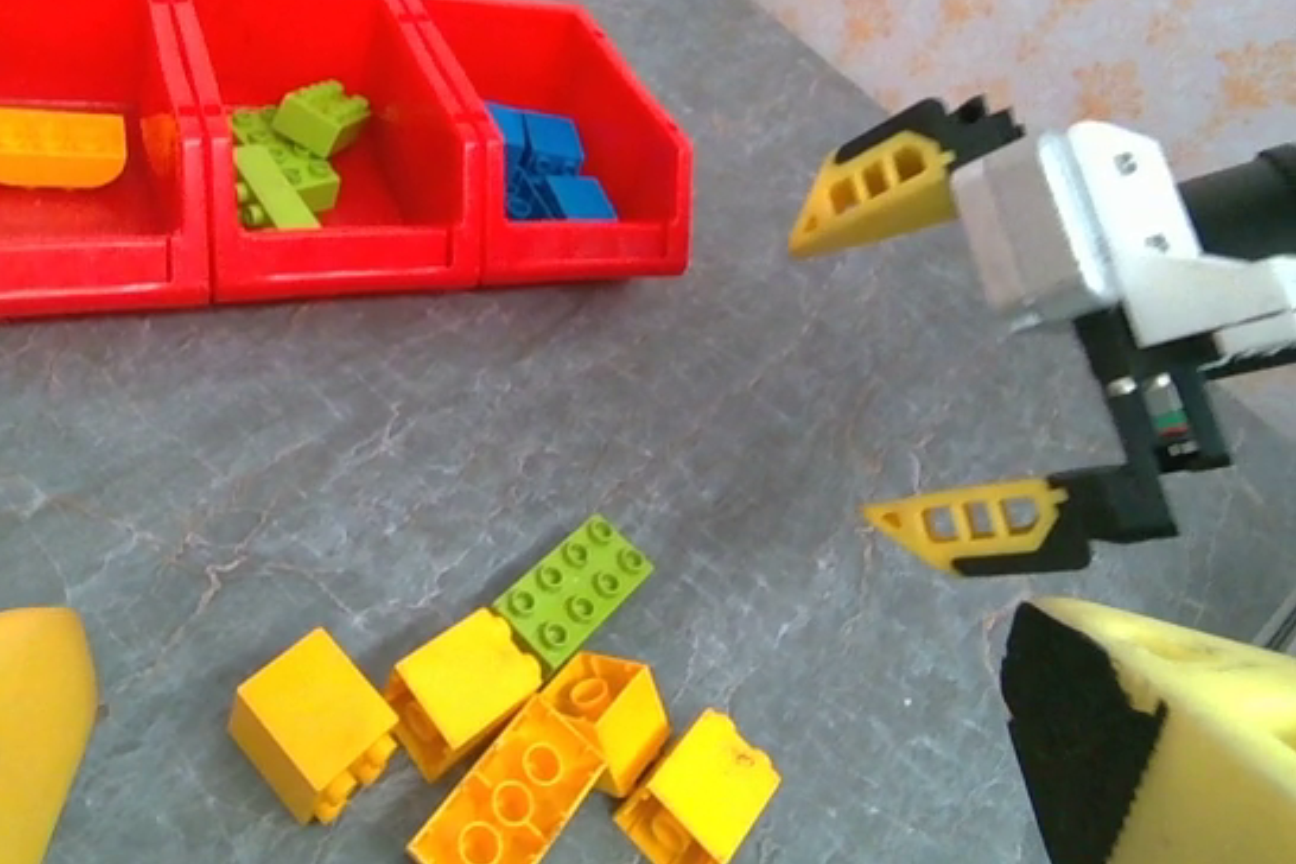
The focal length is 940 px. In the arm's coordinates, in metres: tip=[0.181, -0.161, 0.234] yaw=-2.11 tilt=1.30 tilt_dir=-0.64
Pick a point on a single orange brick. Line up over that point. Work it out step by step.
Single orange brick: at (43, 143)
Spot straight below the gripper: below the picture
Gap right in the picture ≈ -0.168 m
Gap up in the picture ≈ 0.308 m
Picture right, in the arm's axes = (cos(yaw), sin(yaw)) = (cos(-2.11), sin(-2.11)) = (-0.513, -0.858)
Picture up, in the arm's axes = (-sin(yaw), cos(yaw)) = (0.858, -0.513)
Move = gap right · picture right + gap up · picture up = -0.168 · (-0.513, -0.858) + 0.308 · (0.858, -0.513) = (0.350, -0.014) m
Target = tip + move = (0.181, -0.161) + (0.350, -0.014) = (0.531, -0.175) m
Distance to move = √(0.350² + (-0.014)²) = 0.350 m
Lined up to begin with (within 0.02 m)? 0.350 ≥ 0.02, so no
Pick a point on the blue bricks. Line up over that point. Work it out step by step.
Blue bricks: at (547, 164)
Spot straight below the gripper: below the picture
Gap right in the picture ≈ 0.068 m
Gap up in the picture ≈ 0.394 m
Picture right, in the arm's axes = (cos(yaw), sin(yaw)) = (cos(-2.11), sin(-2.11)) = (-0.513, -0.858)
Picture up, in the arm's axes = (-sin(yaw), cos(yaw)) = (0.858, -0.513)
Move = gap right · picture right + gap up · picture up = 0.068 · (-0.513, -0.858) + 0.394 · (0.858, -0.513) = (0.303, -0.260) m
Target = tip + move = (0.181, -0.161) + (0.303, -0.260) = (0.484, -0.421) m
Distance to move = √(0.303² + (-0.260)²) = 0.399 m
Lined up to begin with (within 0.02 m)? 0.399 ≥ 0.02, so no
